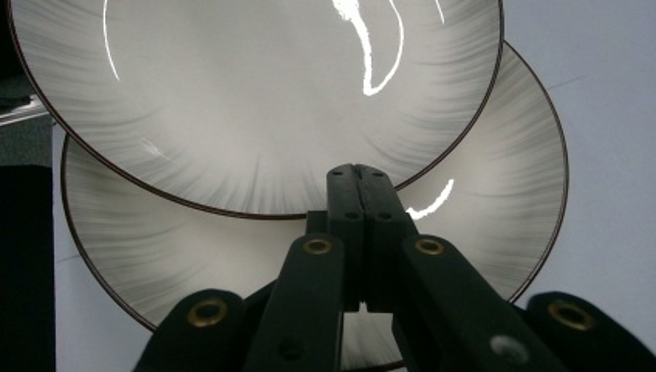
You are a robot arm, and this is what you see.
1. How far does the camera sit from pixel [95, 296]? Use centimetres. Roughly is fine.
13 centimeters.
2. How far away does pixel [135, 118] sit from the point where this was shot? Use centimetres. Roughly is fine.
14 centimeters.
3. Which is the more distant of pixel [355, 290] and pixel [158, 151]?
Pixel [158, 151].
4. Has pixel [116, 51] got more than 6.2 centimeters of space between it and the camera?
Yes.
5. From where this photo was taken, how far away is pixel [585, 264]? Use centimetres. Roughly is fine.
14 centimeters.
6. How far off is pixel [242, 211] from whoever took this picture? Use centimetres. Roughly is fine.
13 centimeters.
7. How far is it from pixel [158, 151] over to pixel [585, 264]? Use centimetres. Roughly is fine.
18 centimeters.
